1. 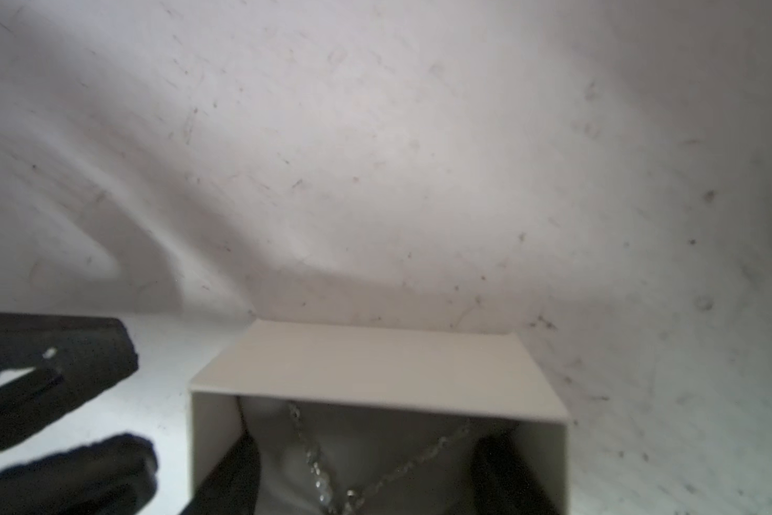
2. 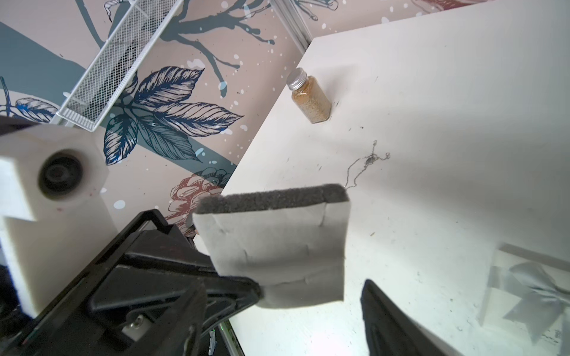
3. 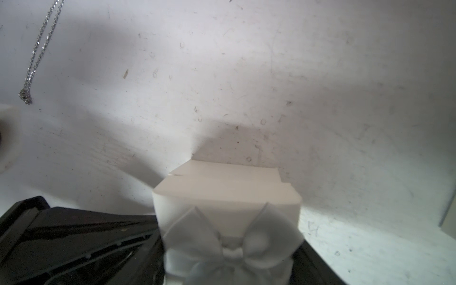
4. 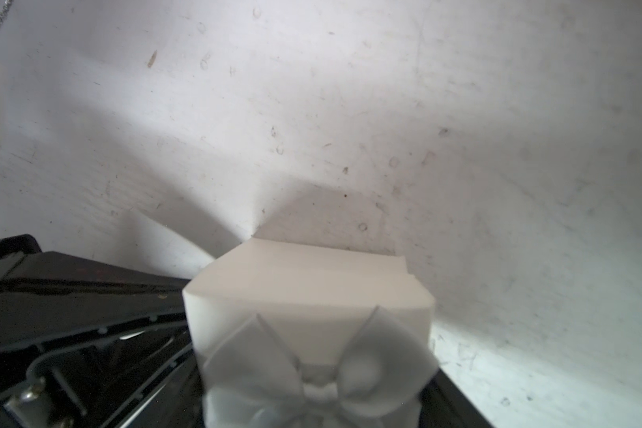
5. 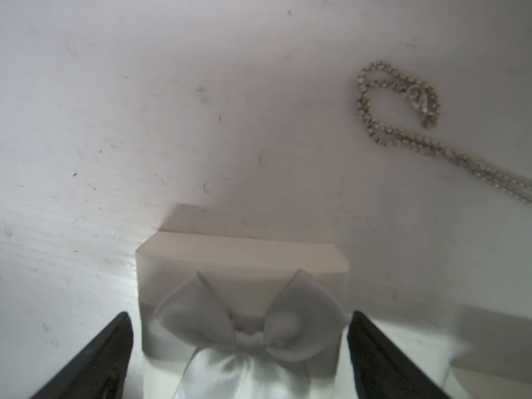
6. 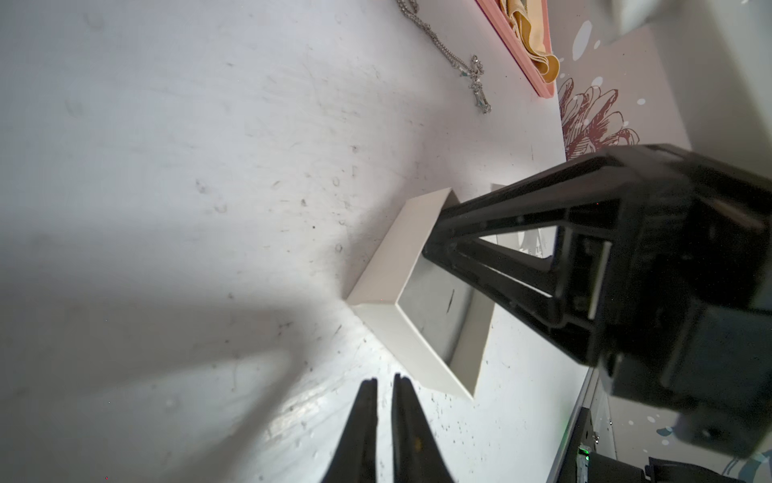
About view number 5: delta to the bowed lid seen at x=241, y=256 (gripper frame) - 0.0 cm to the left / 2.4 cm up / 0.8 cm forward
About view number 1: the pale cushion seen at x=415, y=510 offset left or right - 1.2 cm to the right
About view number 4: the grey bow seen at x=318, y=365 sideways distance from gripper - 0.2 cm to the right
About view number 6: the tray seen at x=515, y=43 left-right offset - 15.4 cm to the right
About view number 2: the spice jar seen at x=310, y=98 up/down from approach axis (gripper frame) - 3.7 cm up
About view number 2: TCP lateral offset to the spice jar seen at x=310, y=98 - 5.1 cm to the right
